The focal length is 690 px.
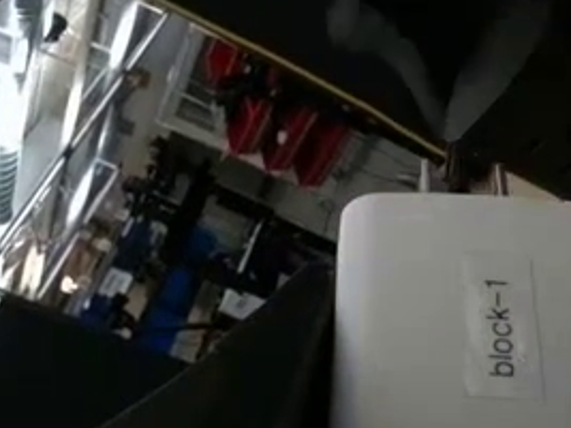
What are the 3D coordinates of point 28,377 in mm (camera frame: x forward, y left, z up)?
(3096, 1035, -667)

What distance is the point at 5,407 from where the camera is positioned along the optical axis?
301.9 centimetres

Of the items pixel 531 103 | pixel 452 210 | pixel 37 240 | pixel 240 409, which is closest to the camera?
pixel 240 409

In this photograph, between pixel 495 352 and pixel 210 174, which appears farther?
pixel 210 174

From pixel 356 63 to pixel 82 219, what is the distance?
13.794 feet

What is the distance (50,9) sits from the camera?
481.6 centimetres

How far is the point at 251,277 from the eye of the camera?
3447 millimetres

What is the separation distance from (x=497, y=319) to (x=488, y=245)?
11mm

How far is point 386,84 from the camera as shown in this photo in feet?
4.86

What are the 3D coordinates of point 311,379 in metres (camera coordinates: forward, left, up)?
(0.075, -0.003, -0.017)

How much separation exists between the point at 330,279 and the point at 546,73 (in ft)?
0.36

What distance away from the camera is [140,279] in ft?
12.35

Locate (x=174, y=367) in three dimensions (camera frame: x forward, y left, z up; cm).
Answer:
(330.1, 48.5, -68.7)

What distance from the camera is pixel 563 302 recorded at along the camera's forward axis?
0.08 metres

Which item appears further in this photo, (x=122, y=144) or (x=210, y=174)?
(x=122, y=144)

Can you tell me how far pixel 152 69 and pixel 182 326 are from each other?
2245 millimetres

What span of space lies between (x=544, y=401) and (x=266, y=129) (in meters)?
4.77

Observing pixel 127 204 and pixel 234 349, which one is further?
pixel 127 204

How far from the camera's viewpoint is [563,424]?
75mm

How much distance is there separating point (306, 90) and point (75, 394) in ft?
5.24

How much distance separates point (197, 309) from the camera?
12.127 ft

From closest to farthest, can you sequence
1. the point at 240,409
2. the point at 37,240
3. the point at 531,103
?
1. the point at 240,409
2. the point at 531,103
3. the point at 37,240

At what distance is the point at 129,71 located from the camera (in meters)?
5.23
